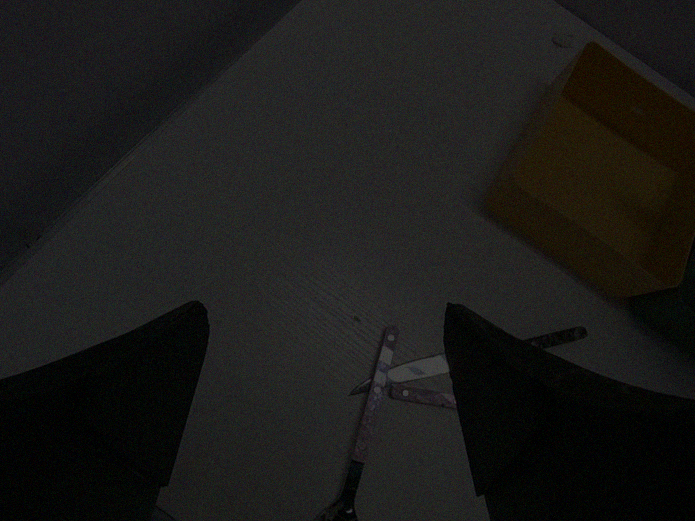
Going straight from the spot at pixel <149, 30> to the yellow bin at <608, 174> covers 19 inches.
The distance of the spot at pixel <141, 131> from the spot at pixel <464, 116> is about 13 inches.
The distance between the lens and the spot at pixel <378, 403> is 14 inches.
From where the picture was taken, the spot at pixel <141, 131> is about 16 inches away.
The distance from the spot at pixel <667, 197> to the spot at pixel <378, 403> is 16 inches.
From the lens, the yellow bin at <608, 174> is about 19 inches away.
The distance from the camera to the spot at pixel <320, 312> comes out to 15 inches.
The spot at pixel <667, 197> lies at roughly 19 inches from the camera.
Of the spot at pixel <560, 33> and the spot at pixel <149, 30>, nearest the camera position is the spot at pixel <149, 30>.
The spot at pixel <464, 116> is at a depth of 18 inches.
